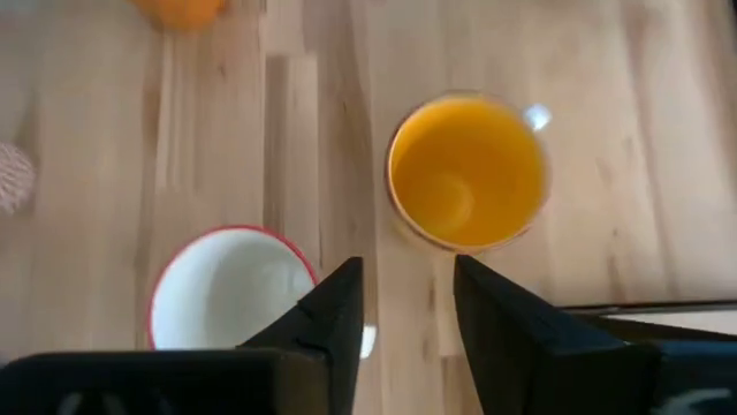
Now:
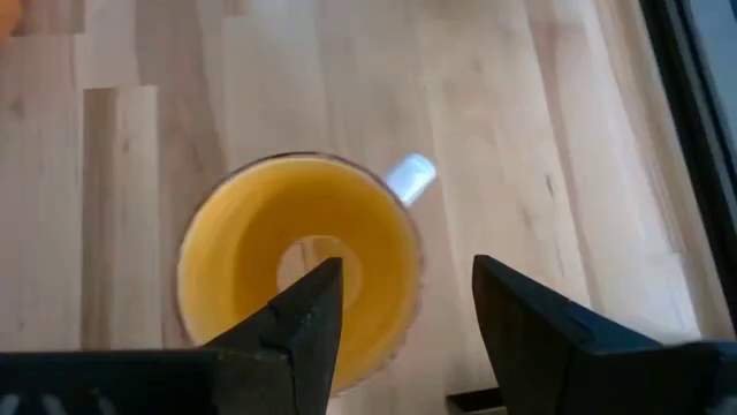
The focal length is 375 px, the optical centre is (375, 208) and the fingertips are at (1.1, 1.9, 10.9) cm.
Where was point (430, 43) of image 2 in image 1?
[532, 29]
